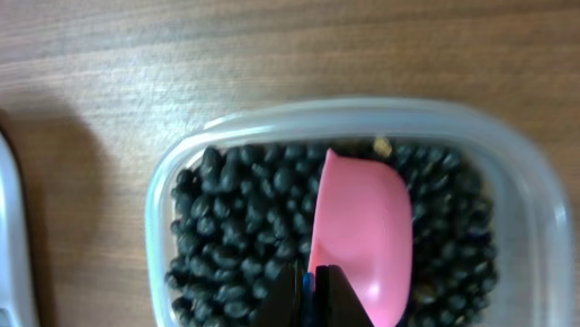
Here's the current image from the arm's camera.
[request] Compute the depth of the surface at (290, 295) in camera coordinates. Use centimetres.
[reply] 7.5
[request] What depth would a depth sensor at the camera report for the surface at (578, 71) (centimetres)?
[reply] 16.1
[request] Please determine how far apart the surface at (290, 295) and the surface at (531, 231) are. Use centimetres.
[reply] 15.6
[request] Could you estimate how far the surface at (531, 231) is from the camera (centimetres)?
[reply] 17.5
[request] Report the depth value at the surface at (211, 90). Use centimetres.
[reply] 22.9
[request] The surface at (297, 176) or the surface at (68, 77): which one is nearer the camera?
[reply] surface at (297, 176)
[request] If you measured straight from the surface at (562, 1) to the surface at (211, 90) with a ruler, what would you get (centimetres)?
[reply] 19.3
